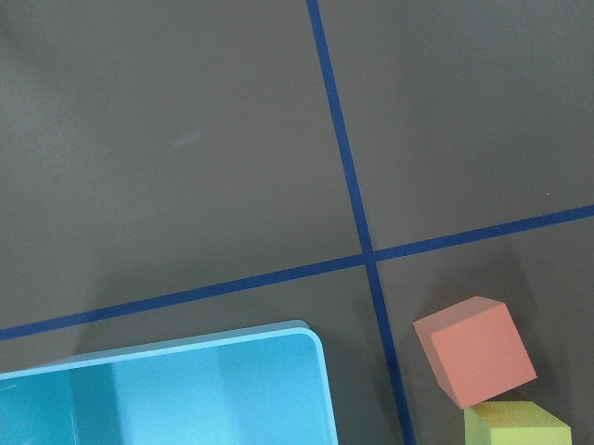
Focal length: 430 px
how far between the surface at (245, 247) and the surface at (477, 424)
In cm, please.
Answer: roughly 24.7 cm
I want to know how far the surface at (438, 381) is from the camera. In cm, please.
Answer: It's about 37.5 cm away.
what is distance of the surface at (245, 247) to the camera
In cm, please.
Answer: The surface at (245, 247) sits about 39.9 cm away.
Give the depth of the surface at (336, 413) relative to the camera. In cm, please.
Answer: I'd say 38.7 cm.
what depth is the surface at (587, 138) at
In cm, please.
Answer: I'd estimate 39.4 cm.
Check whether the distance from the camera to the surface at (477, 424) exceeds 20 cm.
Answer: yes
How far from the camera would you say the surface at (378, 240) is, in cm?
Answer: Approximately 39.5 cm.
